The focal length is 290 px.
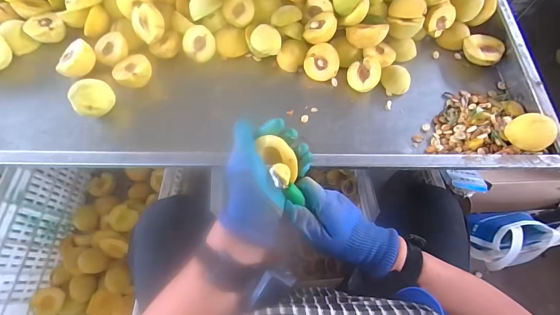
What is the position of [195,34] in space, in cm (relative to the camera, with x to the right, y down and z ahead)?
(-16.9, -24.5, 57.0)

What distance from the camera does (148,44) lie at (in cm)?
57.9

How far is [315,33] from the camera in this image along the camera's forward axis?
1.828ft

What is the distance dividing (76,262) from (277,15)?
2.494 ft

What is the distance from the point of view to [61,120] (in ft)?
1.77

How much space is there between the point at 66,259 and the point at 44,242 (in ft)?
0.24

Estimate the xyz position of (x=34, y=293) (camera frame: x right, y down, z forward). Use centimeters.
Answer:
(-60.2, 33.4, 70.1)

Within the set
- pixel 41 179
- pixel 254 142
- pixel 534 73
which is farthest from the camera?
pixel 41 179

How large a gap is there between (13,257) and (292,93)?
0.72m

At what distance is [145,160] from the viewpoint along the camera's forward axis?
17.69 inches

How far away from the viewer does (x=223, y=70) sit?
60.1 cm

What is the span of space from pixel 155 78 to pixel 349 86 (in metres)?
0.39

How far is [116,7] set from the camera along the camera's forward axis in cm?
58.0

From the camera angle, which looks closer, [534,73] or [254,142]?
[254,142]

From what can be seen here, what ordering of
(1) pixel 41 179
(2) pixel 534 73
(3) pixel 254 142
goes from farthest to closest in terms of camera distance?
(1) pixel 41 179
(2) pixel 534 73
(3) pixel 254 142

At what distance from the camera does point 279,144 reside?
35.2 centimetres

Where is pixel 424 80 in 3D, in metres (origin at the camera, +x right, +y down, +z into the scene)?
(0.304, -0.162, 0.603)

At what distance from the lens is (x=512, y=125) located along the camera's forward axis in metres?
0.50

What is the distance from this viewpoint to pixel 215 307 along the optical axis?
0.29 metres

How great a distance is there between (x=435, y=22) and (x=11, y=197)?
98.3 centimetres

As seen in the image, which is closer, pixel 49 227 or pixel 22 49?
pixel 22 49

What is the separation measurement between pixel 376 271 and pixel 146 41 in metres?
0.59

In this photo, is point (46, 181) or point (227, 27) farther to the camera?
point (46, 181)
